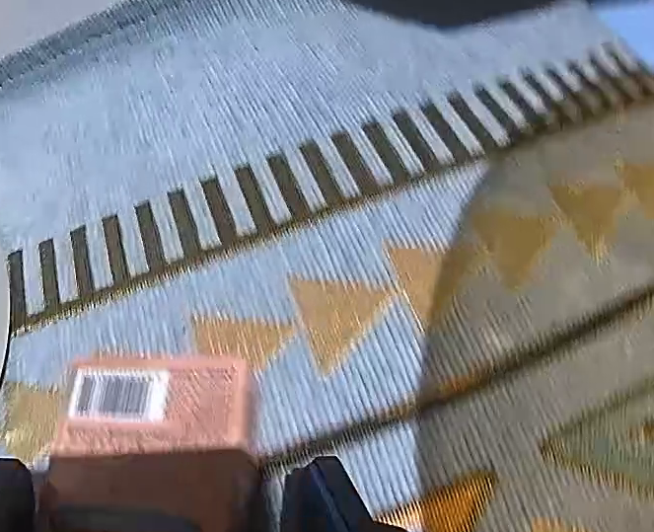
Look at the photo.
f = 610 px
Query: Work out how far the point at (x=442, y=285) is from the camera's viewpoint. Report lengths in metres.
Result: 0.152 m
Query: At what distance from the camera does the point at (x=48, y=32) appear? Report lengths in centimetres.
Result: 19.9 cm
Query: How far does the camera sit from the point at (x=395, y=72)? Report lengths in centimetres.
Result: 19.9 cm
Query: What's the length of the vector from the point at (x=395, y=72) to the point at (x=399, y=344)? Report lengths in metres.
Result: 0.100 m
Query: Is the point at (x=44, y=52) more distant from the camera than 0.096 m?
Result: Yes
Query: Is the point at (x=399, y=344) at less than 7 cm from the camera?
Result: No
